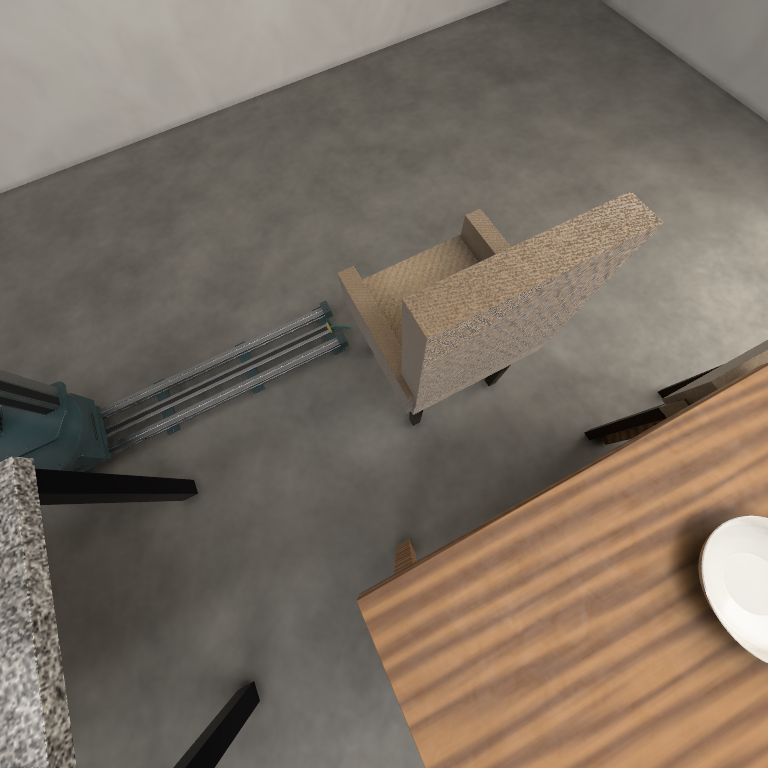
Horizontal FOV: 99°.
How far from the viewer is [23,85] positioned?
1.849m

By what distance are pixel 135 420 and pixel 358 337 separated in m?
1.169

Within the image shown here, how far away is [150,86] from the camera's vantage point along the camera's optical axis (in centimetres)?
208.6

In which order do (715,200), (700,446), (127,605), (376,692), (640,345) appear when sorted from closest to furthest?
(700,446), (376,692), (127,605), (640,345), (715,200)

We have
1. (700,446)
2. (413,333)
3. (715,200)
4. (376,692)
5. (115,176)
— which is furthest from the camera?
(115,176)

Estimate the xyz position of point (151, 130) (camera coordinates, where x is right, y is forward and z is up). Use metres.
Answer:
(-1.617, 2.273, 1.763)

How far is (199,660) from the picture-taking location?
1.295m

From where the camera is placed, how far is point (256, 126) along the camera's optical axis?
2278mm

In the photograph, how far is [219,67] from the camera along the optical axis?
2160mm

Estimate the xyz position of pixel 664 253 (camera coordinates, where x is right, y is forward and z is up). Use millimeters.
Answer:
(1536, 1790, 715)

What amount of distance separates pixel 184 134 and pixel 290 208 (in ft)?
3.554

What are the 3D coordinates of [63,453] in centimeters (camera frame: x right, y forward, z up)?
(-131.8, 134.4, -28.6)

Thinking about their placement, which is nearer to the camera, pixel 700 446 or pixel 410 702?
pixel 410 702

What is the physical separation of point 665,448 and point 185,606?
177.3cm

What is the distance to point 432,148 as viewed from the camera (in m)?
2.128

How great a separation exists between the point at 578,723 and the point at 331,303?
5.657 ft

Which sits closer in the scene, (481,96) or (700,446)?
(700,446)

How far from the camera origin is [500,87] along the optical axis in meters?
2.285

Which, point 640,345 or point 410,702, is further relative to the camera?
point 640,345

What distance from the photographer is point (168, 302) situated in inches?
72.61

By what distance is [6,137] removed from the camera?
1.987m

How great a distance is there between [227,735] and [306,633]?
349 mm

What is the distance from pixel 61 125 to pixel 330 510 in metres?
2.885
